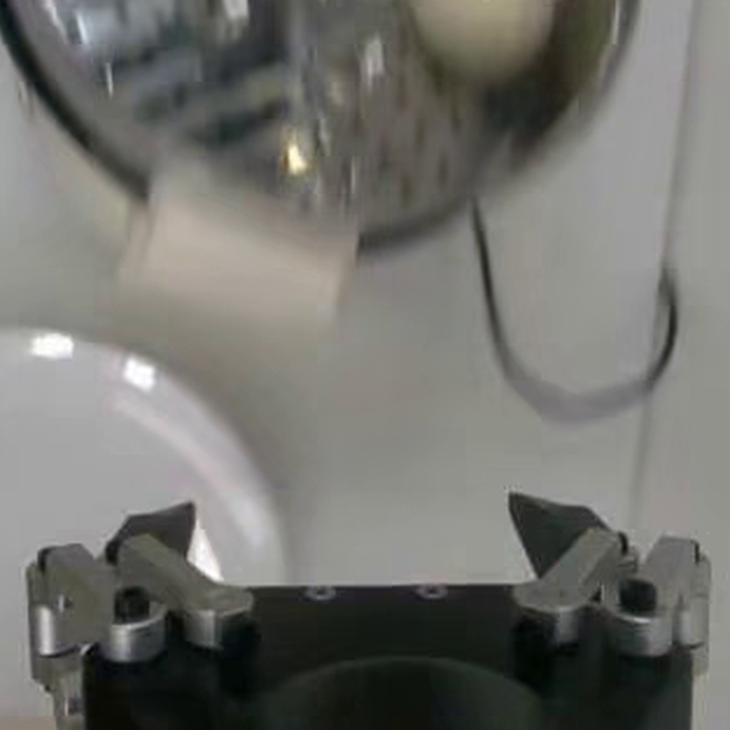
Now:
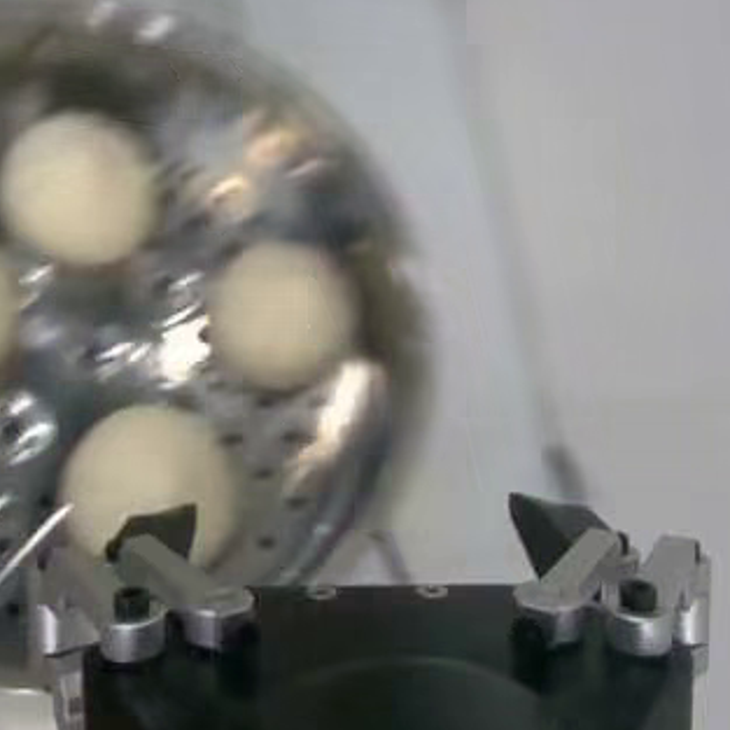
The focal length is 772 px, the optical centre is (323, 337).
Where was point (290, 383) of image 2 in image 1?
[476, 55]
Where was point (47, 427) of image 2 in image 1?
[248, 12]
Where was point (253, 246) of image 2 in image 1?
out of view
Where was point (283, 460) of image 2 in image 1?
[444, 128]
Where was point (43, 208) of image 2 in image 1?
out of view
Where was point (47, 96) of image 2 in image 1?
out of view
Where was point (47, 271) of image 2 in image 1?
out of view
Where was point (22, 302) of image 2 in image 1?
out of view
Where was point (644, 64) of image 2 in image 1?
out of view
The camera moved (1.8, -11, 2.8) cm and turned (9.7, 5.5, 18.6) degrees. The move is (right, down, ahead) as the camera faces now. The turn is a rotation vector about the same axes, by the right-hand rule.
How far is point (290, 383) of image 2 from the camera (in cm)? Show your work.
In image 1: (476, 55)
Lens distortion: small
Without the rotation = (476, 55) rotated by (-9.7, -5.5, -18.6) degrees = (324, 176)
Shift in y = 176 - 383 = -207 px
Pixels from centre = 176 - 337 = -161 px
Depth = (focal length · move down - pixels from centre · move ahead) / shift = (772 · (-11) - (-161) · 2.8) / (-207) = (-8492 - (-450.8)) / (-207) = -8041.2 / (-207) = 38.8 cm
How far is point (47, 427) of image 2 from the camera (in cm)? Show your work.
In image 1: (248, 12)
Lens distortion: small
Without the rotation = (248, 12) rotated by (-9.7, -5.5, -18.6) degrees = (102, 201)
Shift in y = 201 - 427 = -226 px
Pixels from centre = 201 - 337 = -136 px
Depth = (focal length · move down - pixels from centre · move ahead) / shift = (772 · (-11) - (-136) · 2.8) / (-226) = (-8492 - (-380.8)) / (-226) = -8111.2 / (-226) = 35.9 cm
